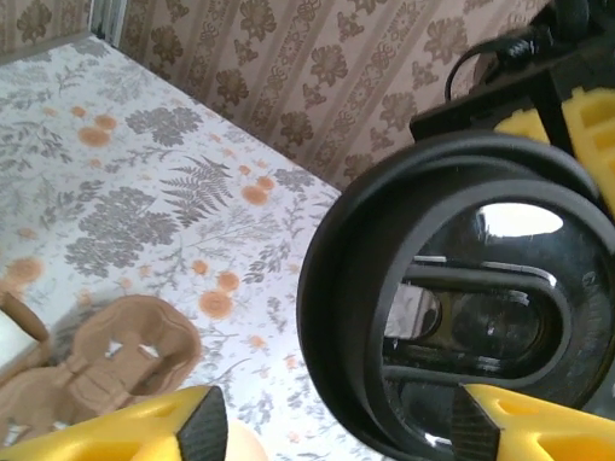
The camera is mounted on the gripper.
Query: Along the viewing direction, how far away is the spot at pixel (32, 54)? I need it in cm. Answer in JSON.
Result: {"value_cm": 73.5}
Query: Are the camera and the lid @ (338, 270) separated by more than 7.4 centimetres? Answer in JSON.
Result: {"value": true}
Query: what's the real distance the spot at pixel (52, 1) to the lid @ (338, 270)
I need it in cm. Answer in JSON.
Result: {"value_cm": 85.5}
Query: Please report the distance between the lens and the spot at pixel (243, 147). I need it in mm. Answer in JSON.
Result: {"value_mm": 803}
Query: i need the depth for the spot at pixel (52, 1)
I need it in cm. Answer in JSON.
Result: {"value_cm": 76.2}
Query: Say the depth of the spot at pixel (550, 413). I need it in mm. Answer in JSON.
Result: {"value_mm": 74}
